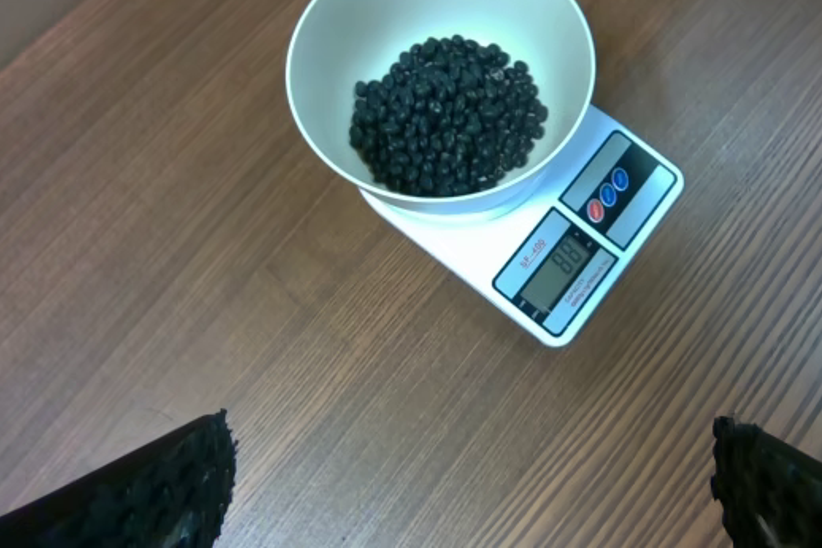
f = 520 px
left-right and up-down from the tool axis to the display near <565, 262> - 5 cm to the right; 7 cm down
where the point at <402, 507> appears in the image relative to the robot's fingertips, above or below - below
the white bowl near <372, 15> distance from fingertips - 31 cm
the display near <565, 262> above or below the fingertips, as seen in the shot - above
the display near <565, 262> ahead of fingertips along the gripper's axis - 23 cm
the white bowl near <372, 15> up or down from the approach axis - up
